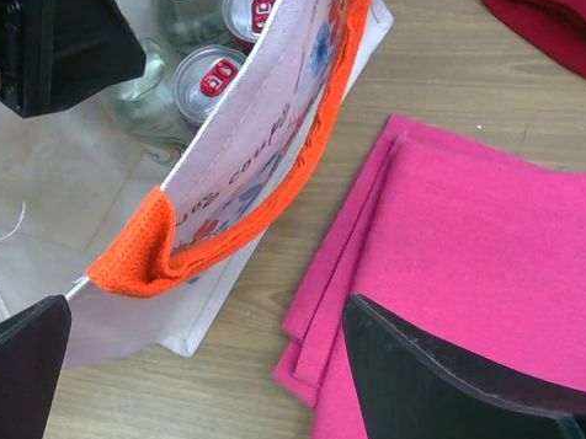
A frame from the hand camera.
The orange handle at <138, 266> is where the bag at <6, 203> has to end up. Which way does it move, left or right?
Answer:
right
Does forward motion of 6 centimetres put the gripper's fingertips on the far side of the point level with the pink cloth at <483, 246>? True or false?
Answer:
false
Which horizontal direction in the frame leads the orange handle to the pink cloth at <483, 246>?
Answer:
right
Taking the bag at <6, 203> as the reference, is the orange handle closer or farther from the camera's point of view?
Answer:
closer
